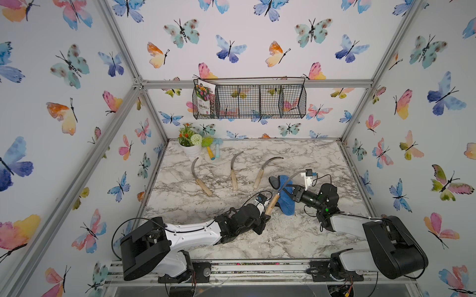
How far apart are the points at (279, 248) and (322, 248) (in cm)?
18.6
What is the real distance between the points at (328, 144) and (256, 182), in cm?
56.0
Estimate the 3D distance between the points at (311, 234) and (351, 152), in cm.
62.9
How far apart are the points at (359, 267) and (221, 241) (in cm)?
42.9
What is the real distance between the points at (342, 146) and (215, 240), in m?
1.049
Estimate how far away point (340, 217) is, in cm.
62.1
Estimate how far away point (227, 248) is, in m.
0.817
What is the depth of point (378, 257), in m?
0.456
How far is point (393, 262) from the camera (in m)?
0.422
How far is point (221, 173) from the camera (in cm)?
106.7
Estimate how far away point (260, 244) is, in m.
0.826
